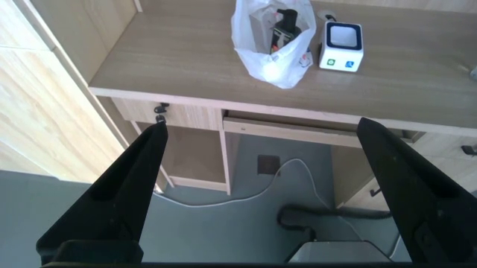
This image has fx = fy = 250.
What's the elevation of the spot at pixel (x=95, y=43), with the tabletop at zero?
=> 4.5cm
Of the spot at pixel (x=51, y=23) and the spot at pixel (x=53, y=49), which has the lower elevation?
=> the spot at pixel (x=53, y=49)
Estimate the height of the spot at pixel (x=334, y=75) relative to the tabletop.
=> 0.0cm
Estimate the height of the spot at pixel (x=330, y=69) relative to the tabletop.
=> 0.0cm
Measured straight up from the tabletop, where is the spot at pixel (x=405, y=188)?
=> 31.4cm
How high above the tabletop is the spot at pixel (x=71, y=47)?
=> 8.6cm
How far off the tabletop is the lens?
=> 40.1cm
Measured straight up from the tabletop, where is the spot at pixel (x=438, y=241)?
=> 32.0cm
